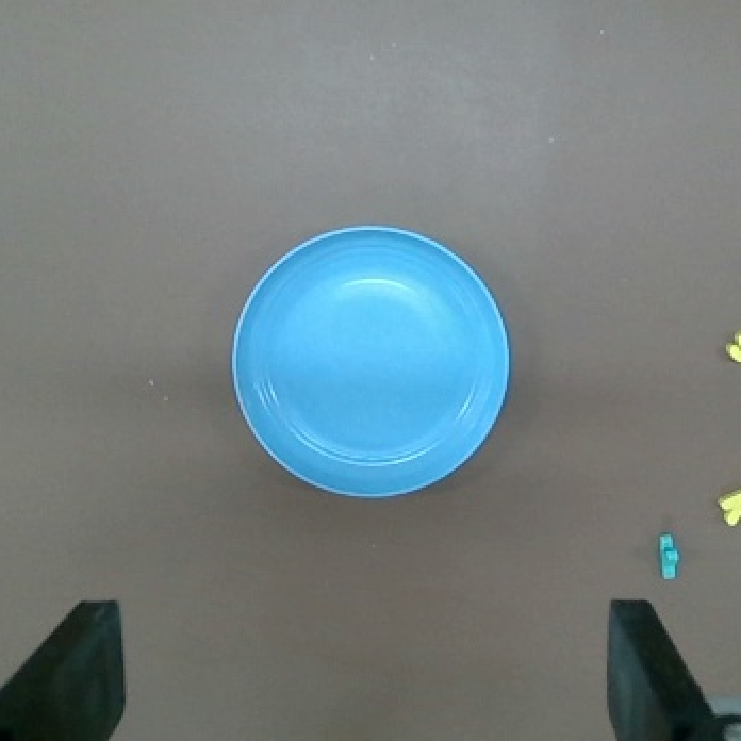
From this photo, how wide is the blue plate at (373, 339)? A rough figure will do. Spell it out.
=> twenty centimetres
